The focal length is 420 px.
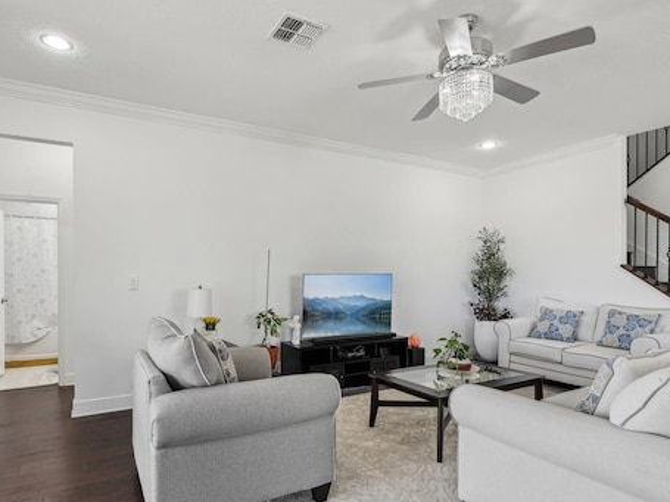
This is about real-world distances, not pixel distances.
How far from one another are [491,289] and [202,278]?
3.93m

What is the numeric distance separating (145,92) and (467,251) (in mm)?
4630

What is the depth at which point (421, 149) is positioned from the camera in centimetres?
540

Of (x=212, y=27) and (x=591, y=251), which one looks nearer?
(x=212, y=27)

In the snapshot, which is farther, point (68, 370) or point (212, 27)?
point (68, 370)

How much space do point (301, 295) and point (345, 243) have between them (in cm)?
90

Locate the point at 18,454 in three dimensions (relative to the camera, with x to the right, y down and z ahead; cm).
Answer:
(-212, 136, 257)

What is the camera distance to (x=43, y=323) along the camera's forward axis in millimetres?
5410

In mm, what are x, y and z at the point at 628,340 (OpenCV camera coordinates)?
(2808, 884, 4374)

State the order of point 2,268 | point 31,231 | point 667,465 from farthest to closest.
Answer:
point 31,231, point 2,268, point 667,465

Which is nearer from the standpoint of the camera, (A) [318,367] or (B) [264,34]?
(B) [264,34]

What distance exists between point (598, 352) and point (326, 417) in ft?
10.7

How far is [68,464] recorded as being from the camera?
2.47 metres

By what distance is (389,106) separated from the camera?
400cm

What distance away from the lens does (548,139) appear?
16.9 feet

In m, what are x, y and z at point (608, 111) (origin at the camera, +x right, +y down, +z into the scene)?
(2.51, -1.28, 4.30)

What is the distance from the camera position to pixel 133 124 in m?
3.77

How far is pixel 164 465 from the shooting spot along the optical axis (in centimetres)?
170

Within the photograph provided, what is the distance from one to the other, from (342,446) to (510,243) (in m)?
4.27

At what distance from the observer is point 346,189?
5.15 meters

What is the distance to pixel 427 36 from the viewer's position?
2846mm

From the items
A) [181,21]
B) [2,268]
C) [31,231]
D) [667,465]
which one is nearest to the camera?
[667,465]

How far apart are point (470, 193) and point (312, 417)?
5.03 meters
